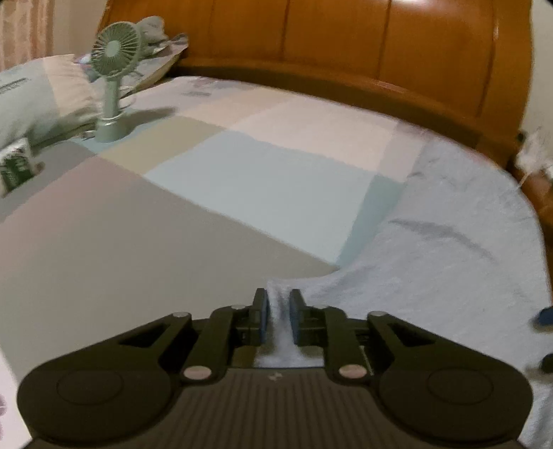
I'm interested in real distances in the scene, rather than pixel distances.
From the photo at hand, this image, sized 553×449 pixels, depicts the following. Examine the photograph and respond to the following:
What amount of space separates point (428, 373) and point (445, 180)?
26.0 centimetres

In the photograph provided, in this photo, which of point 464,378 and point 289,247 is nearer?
point 464,378

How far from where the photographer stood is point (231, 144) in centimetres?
35.3

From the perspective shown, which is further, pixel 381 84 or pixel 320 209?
pixel 381 84

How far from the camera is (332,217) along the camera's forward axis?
245 millimetres

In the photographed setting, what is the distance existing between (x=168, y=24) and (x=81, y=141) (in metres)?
0.65

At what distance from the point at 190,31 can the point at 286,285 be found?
887 mm

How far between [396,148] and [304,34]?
40.1 centimetres

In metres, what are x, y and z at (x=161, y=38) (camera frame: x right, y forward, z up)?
(-0.357, 0.616, 0.584)

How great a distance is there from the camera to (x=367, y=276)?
0.17 metres

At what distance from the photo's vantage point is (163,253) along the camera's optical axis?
7.84 inches

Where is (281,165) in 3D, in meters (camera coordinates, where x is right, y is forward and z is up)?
(0.006, 0.314, 0.071)

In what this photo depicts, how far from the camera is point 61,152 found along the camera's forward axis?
32.5 centimetres

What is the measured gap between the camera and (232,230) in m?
0.23

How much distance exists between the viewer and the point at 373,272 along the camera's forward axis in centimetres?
17.3

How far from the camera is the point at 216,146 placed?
0.35 metres

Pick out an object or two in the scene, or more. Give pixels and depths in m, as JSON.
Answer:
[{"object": "patchwork bed sheet", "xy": [171, 206], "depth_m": 0.243}]

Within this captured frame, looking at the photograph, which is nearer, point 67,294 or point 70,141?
point 67,294
